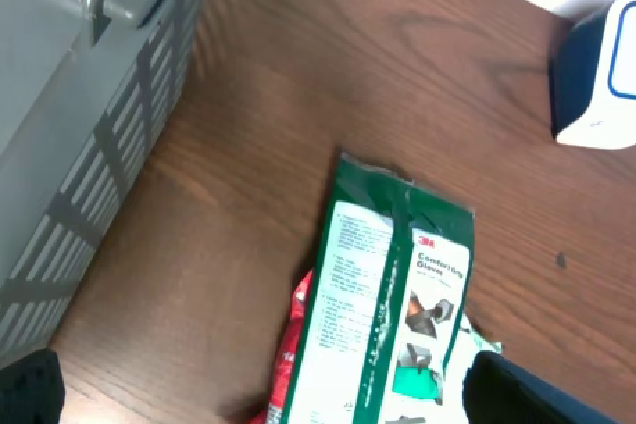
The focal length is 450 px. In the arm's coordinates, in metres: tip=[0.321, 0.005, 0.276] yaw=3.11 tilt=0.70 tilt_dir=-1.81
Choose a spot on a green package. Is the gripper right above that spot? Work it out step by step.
Green package: at (363, 417)
Where the gripper would land: (196, 333)
Error right in the picture ≈ 0.122 m
Error up in the picture ≈ -0.058 m
Picture right, in the arm's axes = (cos(yaw), sin(yaw)) = (cos(3.11), sin(3.11)) = (-1.000, 0.032)
Picture up, in the arm's axes = (-sin(yaw), cos(yaw)) = (-0.032, -1.000)
Move = error right × picture right + error up × picture up = 0.122 × (-1.000, 0.032) + (-0.058) × (-0.032, -1.000) = (-0.120, 0.062) m
Target = tip + move = (0.321, 0.005) + (-0.120, 0.062) = (0.201, 0.067) m
Length of the move = √((-0.120)² + 0.062²) = 0.135 m
Lined up (within 0.02 m)? 0.135 ≥ 0.02, so no
